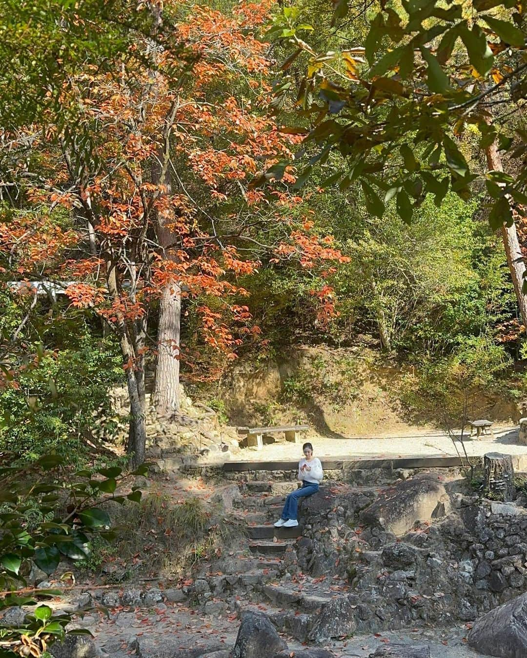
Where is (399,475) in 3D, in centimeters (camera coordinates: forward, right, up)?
(875, 184, -198)

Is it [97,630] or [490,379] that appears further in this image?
[490,379]

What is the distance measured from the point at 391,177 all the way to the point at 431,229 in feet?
33.0

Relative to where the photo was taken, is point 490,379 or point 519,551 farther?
point 490,379

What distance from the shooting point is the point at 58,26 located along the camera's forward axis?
5.71ft

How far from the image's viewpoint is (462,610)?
584 centimetres

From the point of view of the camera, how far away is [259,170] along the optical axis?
9.35m

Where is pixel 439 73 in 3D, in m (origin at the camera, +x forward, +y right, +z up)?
(1.14, 0.31, 0.45)

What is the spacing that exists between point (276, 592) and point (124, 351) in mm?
3755

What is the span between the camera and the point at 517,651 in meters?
4.90

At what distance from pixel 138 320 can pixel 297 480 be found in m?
3.19

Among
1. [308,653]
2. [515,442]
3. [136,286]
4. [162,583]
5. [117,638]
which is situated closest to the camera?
[308,653]

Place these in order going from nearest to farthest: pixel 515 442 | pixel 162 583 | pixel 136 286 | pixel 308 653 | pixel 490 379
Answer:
pixel 308 653 → pixel 162 583 → pixel 136 286 → pixel 515 442 → pixel 490 379

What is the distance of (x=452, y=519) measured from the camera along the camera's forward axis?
7066 millimetres

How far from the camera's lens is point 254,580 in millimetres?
6875

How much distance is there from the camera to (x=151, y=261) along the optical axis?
29.8ft

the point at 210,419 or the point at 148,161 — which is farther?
the point at 210,419

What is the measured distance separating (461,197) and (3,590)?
142 cm

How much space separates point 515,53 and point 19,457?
22.0 feet

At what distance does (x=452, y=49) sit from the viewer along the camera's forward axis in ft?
4.28

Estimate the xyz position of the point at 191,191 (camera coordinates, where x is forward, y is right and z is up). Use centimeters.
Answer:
(1240, -139, 264)

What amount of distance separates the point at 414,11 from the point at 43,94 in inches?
53.0

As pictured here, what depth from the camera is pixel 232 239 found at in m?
12.1
